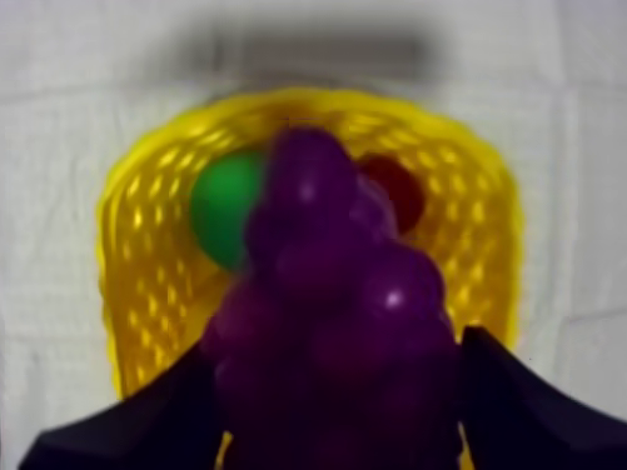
Query: Camera-to-surface at [587, 183] range? Reply in plain English.
Result: I'd say 0.305 meters.
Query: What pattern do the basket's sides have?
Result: Woven-look lattice with small holes
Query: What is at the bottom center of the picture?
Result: It is a bunch of purple grapes.
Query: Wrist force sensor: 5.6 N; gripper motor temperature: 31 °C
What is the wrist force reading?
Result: The wrist force sensor reads 5.6 N.
Query: the depth at the green fruit at [225, 206]? Reply in plain English.
Result: It's 0.230 meters away.
Query: Tell which is farther away: the surface at [183, 174] or the surface at [275, 423]. Reply in plain English.
Result: It's the surface at [183, 174].
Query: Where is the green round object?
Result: The green round object is in the yellow basket.
Query: Which object lies further away from the lens, the surface at [21, 150] or the surface at [144, 281]? Reply in plain English.
Result: Farther: the surface at [21, 150]
